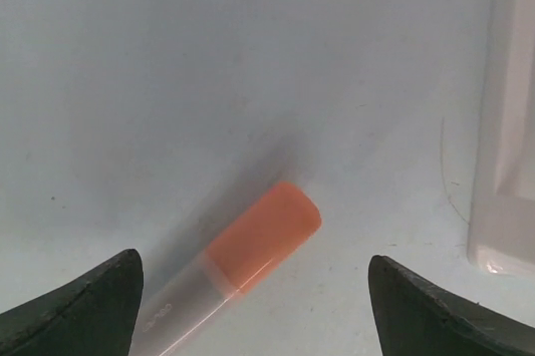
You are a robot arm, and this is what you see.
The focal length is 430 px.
Q1. How far ahead of the fingertips, in the direction they point, is the orange highlighter seen at column 271, row 230 (meters)? Digits only.
A1. 0.017

Q2. I need to line up with the orange highlighter seen at column 271, row 230. How far sideways (meters)? Digits only. Use signs: + is left.
A2. -0.007

